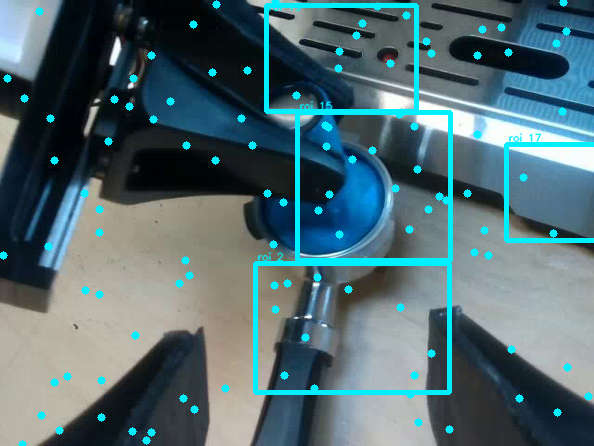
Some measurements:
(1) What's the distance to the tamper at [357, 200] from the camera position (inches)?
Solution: 8.7 inches
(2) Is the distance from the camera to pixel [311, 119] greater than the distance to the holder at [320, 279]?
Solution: no
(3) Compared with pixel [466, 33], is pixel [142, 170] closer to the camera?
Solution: yes
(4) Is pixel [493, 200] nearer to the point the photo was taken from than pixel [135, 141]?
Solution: no
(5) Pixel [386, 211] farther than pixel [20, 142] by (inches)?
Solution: 3.3 inches
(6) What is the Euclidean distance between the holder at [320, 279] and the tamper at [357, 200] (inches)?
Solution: 1.7 inches
